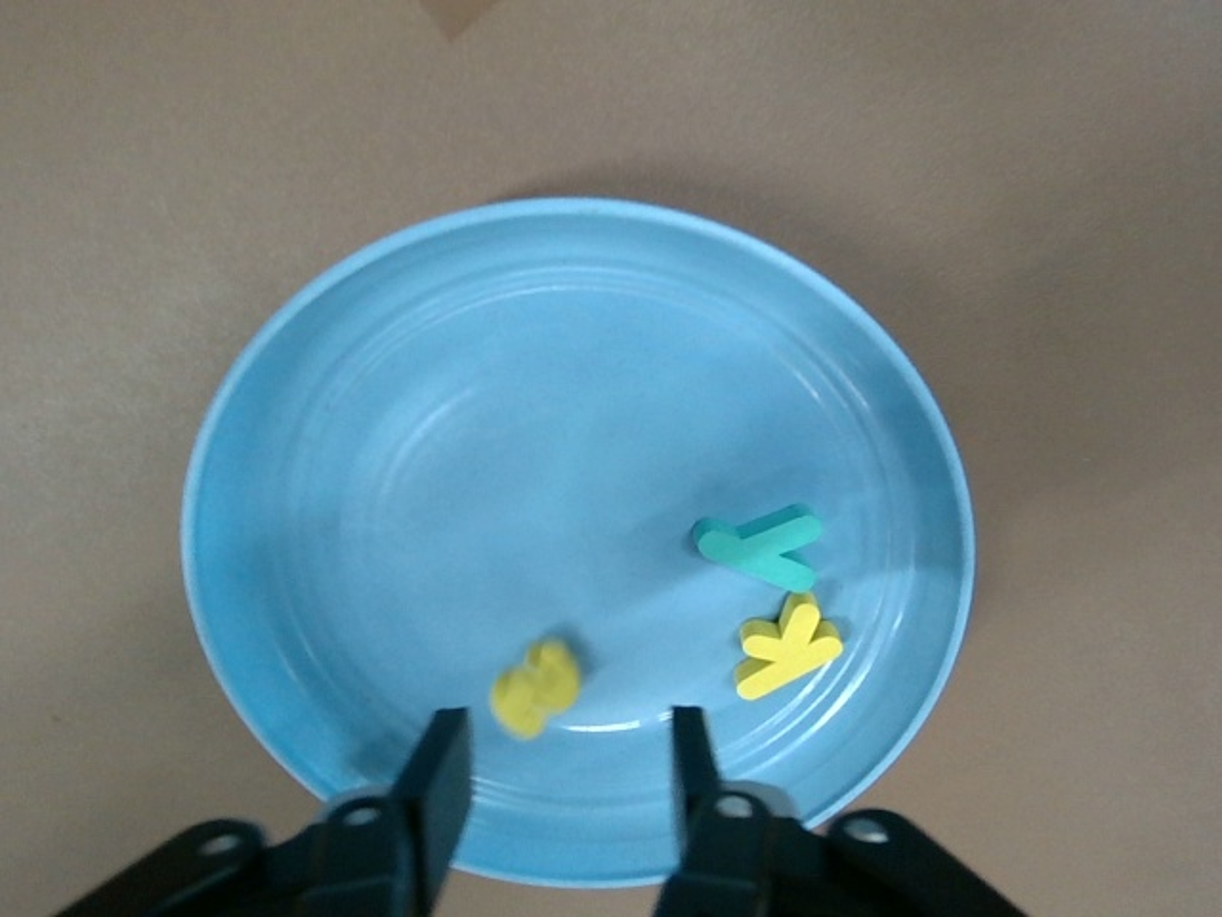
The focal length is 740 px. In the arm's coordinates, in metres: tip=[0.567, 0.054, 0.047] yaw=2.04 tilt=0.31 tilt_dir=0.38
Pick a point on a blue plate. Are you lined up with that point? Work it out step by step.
Blue plate: at (461, 459)
Where the gripper would land: (585, 613)
Gap right in the image ~ -0.031 m
Gap up in the image ~ 0.048 m
Image right, in the arm's axes = (cos(yaw), sin(yaw)) = (cos(2.04), sin(2.04)) = (-0.452, 0.892)
Image up, in the arm's axes = (-sin(yaw), cos(yaw)) = (-0.892, -0.452)
Move = gap right * image right + gap up * image up = -0.031 * (-0.452, 0.892) + 0.048 * (-0.892, -0.452) = (-0.029, -0.049) m
New position = tip + move = (0.567, 0.054) + (-0.029, -0.049) = (0.538, 0.005) m
Length of the move = sqrt((-0.029)**2 + (-0.049)**2) = 0.057 m
Lined up (within 0.02 m)? 0.057 >= 0.02, so no
